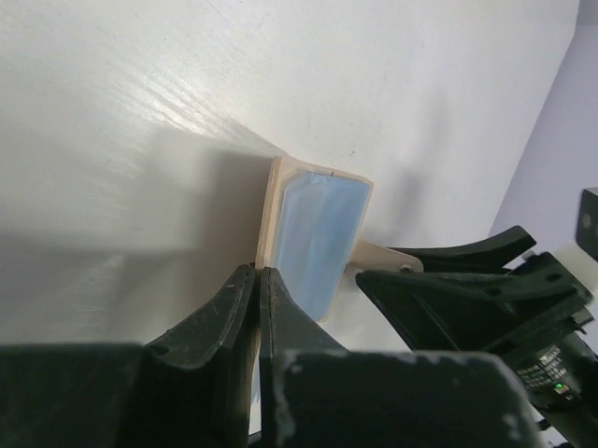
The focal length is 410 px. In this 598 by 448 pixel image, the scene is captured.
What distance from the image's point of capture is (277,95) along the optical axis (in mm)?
177

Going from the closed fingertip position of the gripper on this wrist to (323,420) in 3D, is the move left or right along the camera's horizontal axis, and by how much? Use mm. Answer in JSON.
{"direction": "right", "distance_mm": 16}

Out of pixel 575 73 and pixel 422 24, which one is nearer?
pixel 422 24

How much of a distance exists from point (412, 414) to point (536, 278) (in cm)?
25.4

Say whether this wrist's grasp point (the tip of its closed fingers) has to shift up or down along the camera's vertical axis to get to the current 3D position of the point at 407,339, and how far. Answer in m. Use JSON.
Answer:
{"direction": "down", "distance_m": 0.059}

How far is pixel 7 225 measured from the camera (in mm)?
105

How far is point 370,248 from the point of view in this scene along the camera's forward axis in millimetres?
290

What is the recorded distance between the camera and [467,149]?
0.462 metres

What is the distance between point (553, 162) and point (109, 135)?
882mm

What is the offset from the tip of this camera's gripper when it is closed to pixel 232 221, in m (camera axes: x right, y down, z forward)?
(-0.016, -0.019, 0.031)

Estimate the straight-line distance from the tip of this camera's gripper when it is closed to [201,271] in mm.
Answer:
38

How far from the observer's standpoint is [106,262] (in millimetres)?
134

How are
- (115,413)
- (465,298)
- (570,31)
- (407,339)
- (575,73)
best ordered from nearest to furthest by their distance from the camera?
(115,413) < (465,298) < (407,339) < (570,31) < (575,73)

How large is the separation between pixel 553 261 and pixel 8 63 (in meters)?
0.290

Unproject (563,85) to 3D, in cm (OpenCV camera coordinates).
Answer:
(52.0, -27.3, 82.7)

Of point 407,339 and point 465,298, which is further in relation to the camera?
point 407,339

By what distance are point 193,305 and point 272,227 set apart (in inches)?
2.31

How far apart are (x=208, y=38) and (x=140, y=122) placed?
1.52 inches

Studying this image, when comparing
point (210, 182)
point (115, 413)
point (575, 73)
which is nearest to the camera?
point (115, 413)

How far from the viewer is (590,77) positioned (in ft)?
2.647

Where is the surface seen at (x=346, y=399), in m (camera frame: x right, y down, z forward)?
(0.004, 0.014, 0.031)

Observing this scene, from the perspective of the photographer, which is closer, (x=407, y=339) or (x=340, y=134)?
(x=340, y=134)

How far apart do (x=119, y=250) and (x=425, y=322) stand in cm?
20.2

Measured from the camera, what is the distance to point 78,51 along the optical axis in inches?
4.16

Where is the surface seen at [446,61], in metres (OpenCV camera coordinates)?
(0.114, -0.127, 0.323)

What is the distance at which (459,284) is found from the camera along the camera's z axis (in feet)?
0.854

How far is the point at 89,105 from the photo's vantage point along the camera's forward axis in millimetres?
112
